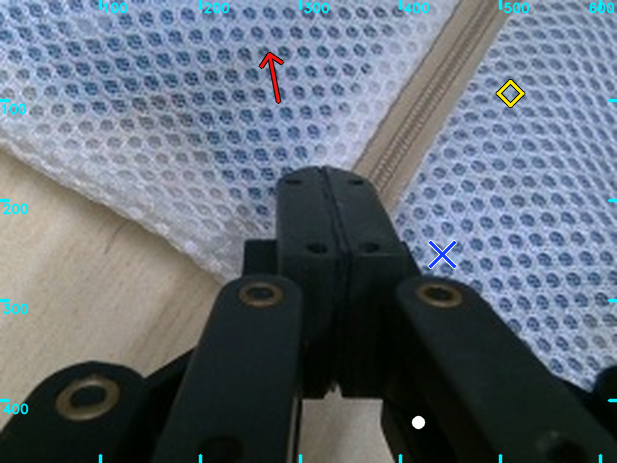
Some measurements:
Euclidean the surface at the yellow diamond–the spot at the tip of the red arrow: 6 cm.
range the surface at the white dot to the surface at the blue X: 5 cm.
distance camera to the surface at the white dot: 6 cm.
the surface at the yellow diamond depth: 12 cm.
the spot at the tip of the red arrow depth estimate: 11 cm.
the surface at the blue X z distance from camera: 11 cm.
